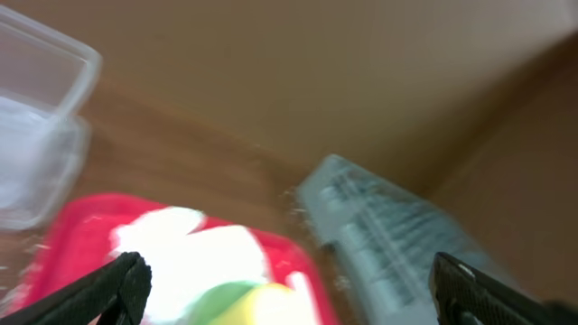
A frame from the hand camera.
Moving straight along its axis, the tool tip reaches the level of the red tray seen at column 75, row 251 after 12.2cm.
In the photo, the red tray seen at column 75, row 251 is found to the left of the gripper.
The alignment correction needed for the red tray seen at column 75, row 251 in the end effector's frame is 18.6cm to the left and 10.8cm down.
